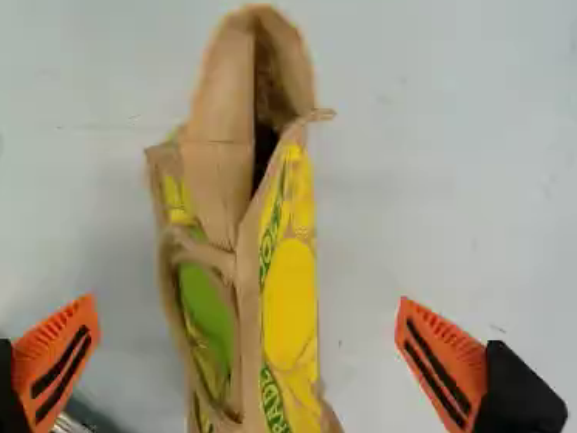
Length of the straight line joining the bag near x=290, y=306 and the spot at x=136, y=8 in cm? Round it. Just the number. If something is missing from the image, reply skip.

44

The spot at x=427, y=139 is how far from the camera in cm? Round it. Just the number.

58

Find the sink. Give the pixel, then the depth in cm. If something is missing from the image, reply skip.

skip

Is the spot at x=158, y=381 at less than 40 centimeters from the camera?

no

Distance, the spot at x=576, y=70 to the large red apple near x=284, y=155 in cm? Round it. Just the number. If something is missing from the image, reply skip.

skip

